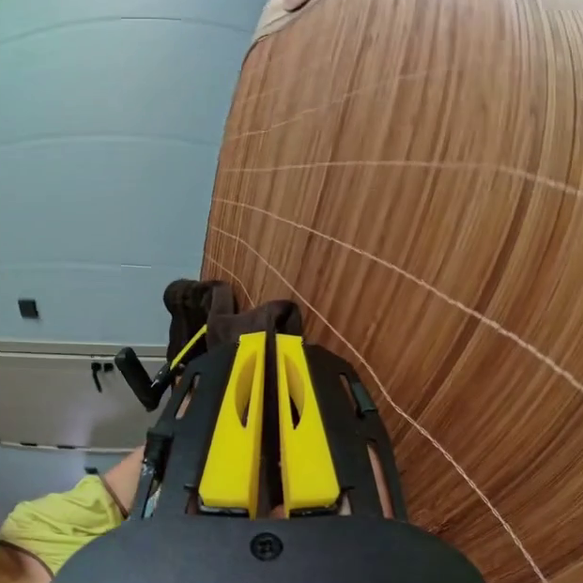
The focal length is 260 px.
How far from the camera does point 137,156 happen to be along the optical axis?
108.9cm

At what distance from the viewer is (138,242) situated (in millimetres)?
1257

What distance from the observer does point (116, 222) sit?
1.16 meters

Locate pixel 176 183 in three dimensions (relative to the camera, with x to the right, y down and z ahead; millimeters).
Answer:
(-566, -575, 1229)

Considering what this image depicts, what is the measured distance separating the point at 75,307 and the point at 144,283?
1.461 feet

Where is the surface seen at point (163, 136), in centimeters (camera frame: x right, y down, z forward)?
(-59.6, -79.4, 110.3)

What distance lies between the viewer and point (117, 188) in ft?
3.62

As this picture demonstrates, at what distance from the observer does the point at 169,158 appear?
1.16 meters

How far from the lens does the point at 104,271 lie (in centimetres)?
122.4

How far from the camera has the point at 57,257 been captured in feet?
3.48

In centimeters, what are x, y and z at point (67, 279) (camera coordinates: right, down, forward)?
(-122.7, -13.0, 112.8)

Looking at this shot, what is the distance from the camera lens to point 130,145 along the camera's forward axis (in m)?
1.04

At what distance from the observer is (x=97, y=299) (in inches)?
49.17

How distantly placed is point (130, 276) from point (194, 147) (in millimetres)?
765

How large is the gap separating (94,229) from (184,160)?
0.57 meters
